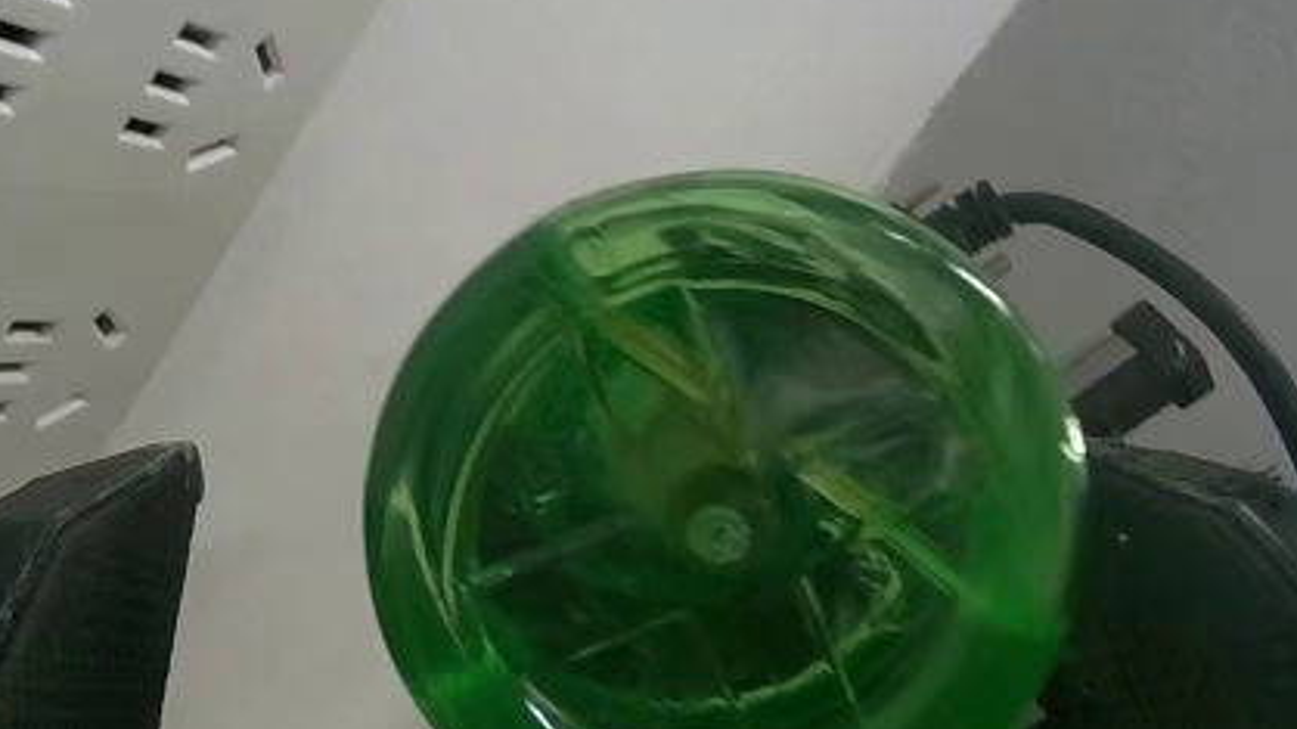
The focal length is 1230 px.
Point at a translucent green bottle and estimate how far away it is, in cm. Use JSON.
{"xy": [730, 466], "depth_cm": 10.0}
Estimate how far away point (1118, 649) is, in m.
0.088
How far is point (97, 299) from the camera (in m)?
0.162
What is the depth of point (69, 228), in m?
0.148
